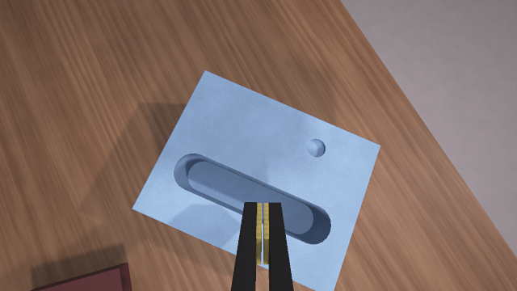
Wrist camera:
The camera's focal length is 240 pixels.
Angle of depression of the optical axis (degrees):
78 deg
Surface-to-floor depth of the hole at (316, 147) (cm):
0.4 centimetres
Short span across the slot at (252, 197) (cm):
2.5 centimetres
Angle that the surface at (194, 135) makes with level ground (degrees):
0 deg
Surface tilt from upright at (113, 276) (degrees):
90 deg
